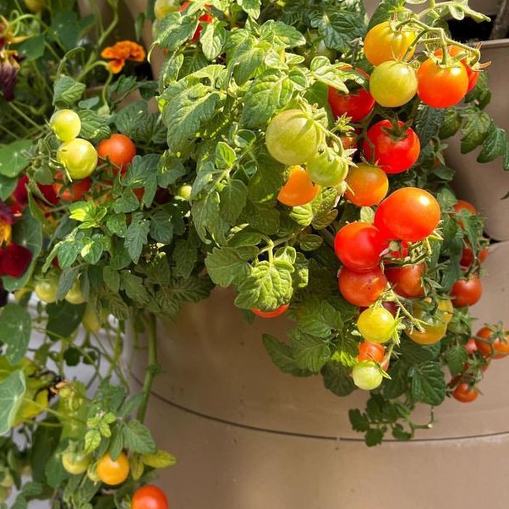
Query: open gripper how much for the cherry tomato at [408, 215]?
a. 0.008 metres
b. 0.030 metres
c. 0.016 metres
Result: b.
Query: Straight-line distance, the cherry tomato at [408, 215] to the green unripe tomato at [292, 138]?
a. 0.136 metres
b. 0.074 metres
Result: b.
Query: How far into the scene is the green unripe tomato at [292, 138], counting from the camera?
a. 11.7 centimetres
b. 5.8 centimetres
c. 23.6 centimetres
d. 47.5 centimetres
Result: d.
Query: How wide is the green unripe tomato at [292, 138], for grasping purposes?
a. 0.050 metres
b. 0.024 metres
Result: b.
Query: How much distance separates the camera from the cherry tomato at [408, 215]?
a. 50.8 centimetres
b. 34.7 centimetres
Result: a.
